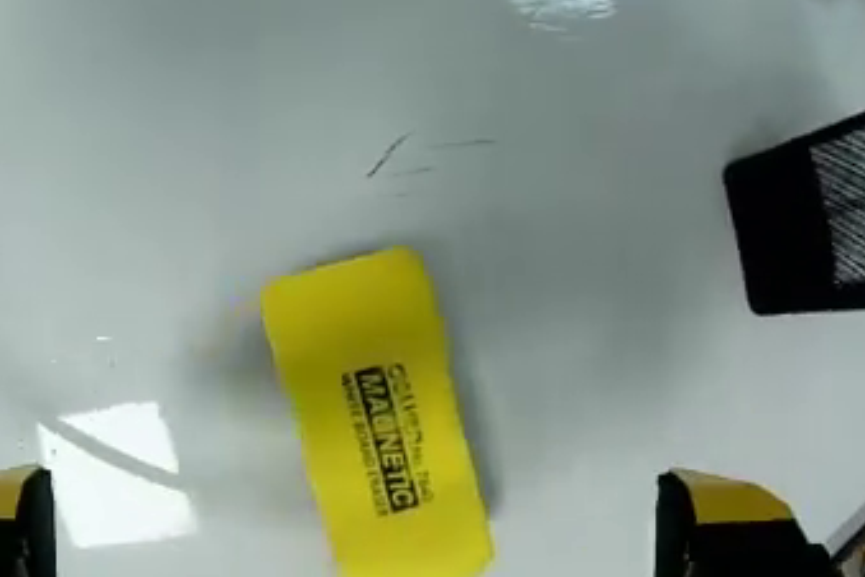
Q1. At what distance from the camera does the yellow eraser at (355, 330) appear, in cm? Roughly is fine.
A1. 15 centimeters.

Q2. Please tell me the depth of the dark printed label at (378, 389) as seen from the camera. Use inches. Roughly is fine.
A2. 6 inches.

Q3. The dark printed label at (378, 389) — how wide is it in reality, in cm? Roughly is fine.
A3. 2 centimeters.

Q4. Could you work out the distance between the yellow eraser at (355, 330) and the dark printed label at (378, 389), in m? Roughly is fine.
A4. 0.02 meters.

